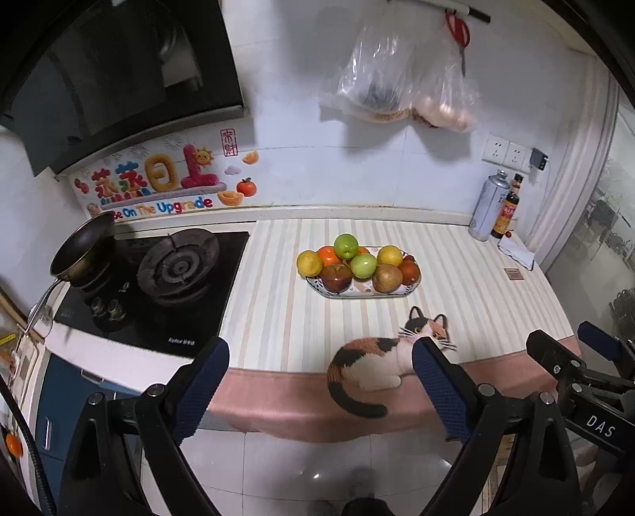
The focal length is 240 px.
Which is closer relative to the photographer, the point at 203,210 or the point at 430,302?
the point at 430,302

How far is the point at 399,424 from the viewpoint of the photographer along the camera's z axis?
40.8 centimetres

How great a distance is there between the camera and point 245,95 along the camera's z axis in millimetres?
463

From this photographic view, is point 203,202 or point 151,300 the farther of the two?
point 203,202

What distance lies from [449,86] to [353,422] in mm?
704

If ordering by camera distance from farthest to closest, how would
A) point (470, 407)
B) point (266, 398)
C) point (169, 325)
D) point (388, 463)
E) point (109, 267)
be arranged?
point (388, 463) > point (109, 267) > point (169, 325) > point (266, 398) > point (470, 407)

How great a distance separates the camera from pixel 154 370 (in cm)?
40.1

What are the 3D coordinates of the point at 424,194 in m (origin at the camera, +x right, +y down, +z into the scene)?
(0.326, -0.231, 0.678)

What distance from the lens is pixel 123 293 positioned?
20.87 inches

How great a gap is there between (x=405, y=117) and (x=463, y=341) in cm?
55.7

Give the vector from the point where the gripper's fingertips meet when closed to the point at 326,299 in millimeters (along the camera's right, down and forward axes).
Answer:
(15, 33, 407)

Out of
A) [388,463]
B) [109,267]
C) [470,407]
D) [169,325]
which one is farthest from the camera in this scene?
[388,463]

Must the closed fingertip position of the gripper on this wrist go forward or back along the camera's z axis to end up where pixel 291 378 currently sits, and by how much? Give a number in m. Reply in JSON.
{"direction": "forward", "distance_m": 0.283}

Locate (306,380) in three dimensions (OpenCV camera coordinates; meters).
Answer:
(-0.024, 0.202, 0.412)

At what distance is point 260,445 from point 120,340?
0.820m

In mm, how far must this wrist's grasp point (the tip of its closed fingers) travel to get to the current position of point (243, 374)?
358

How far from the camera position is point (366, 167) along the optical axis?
0.625m

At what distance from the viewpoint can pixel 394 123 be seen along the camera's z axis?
20.58 inches

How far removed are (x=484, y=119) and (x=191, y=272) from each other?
0.899m

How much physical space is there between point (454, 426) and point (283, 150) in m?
0.658

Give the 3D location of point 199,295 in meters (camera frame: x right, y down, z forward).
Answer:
(-0.289, 0.064, 0.533)

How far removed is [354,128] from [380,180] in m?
0.177

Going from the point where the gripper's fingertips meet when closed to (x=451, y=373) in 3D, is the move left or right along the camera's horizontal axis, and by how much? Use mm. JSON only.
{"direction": "right", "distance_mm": 52}

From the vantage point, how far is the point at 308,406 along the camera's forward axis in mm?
377

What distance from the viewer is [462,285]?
560 mm

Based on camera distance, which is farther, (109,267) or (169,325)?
(109,267)

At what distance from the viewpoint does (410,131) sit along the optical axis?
53.4 cm
